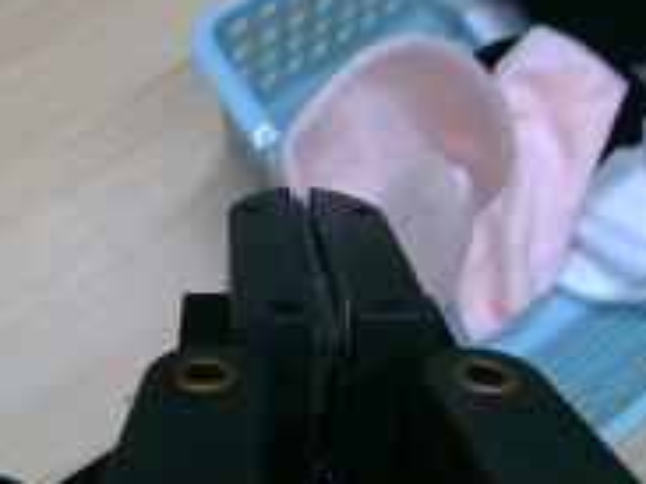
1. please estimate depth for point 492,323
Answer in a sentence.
It's about 0.336 m away.
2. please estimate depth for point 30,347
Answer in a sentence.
It's about 0.329 m away.
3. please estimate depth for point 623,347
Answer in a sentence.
It's about 0.346 m away.
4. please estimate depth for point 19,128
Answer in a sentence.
It's about 0.368 m away.
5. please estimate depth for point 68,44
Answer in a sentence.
It's about 0.389 m away.
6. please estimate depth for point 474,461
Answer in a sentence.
It's about 0.065 m away.
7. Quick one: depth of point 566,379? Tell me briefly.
0.337 m.
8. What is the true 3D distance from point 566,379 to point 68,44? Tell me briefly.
Somewhere around 0.290 m.
